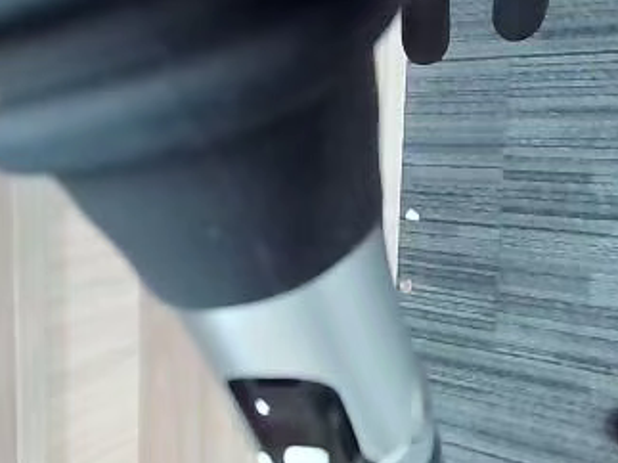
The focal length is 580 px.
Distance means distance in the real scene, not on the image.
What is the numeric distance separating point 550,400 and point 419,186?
0.876 feet

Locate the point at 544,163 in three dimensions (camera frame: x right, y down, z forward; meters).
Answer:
(0.241, -0.070, 0.582)

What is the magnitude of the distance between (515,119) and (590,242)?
0.14 metres

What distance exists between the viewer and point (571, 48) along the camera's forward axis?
1.824ft

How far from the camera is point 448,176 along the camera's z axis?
63.6cm

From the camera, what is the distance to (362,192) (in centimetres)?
6.5

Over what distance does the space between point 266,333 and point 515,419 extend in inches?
25.13

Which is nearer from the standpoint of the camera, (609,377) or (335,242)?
(335,242)

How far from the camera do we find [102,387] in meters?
0.76

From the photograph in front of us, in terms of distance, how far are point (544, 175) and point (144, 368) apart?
0.56 meters

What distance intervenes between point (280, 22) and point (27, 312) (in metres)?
0.28

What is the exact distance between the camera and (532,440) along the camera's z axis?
2.041ft

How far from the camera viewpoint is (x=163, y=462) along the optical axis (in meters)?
0.80

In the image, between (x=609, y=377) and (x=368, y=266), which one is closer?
(x=368, y=266)

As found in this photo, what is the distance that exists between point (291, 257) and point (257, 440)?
2.6cm

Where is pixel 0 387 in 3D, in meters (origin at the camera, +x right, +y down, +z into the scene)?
(-0.150, 0.076, 0.293)

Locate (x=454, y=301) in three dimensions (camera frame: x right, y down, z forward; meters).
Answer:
(0.164, 0.078, 0.650)

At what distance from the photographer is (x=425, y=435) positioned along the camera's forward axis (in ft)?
0.26

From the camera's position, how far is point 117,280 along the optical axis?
762 mm

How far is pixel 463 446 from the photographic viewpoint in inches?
26.10

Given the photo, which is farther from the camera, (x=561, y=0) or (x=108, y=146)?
(x=561, y=0)
